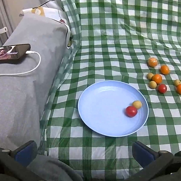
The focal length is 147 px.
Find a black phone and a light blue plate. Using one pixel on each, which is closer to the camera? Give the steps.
Black phone: pixel (5, 54), depth ≈ 33.0 cm
Light blue plate: pixel (101, 117), depth ≈ 39.4 cm
Depths: 33.0 < 39.4
Closer: black phone
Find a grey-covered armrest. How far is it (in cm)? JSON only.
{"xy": [11, 93], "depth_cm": 28.3}
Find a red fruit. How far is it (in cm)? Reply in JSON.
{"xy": [131, 111], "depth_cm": 38.2}
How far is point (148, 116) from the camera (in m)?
0.389
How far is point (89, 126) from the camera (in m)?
0.356
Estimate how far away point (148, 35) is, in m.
0.617
